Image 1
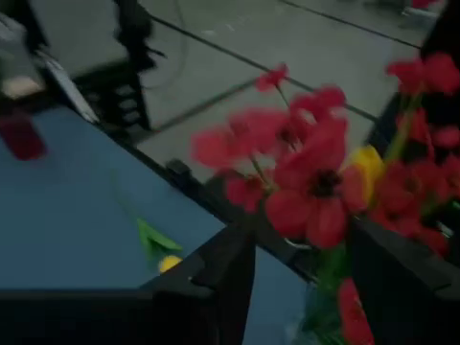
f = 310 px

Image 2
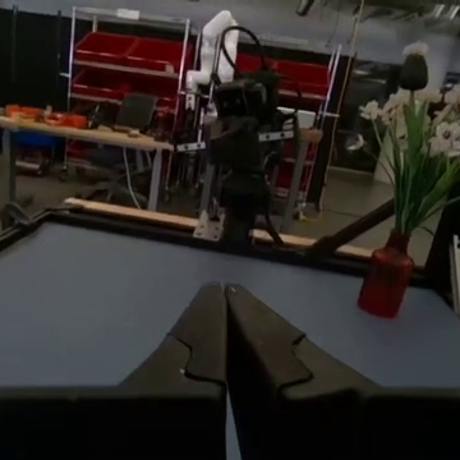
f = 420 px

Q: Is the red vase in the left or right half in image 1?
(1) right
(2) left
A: 2
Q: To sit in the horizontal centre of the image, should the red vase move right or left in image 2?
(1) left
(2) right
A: 1
